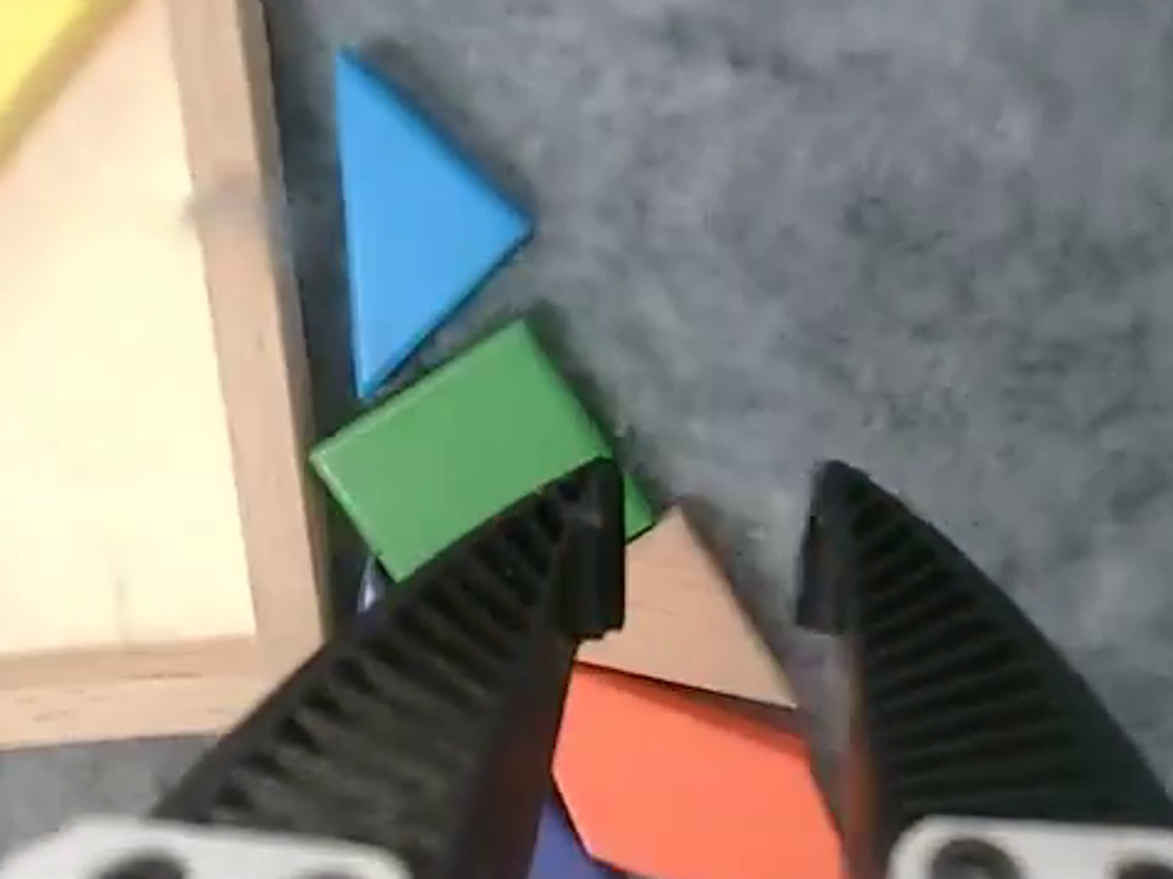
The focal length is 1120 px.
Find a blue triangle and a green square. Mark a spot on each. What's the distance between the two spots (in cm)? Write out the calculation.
Blue triangle: pixel (416, 220), depth ≈ 14.9 cm
Green square: pixel (458, 443), depth ≈ 15.3 cm
Gap across the image ≈ 3.0 cm
Depth gap = 15.3 - 14.9 = 0.4 cm
Distance = √(gap across the image² + depth gap²) = √(3.0² + 0.4²) = 3.0 cm
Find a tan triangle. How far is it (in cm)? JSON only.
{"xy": [687, 601], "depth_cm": 15.8}
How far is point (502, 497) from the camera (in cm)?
15.4
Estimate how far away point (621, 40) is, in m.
0.153
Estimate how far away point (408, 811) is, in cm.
7.9
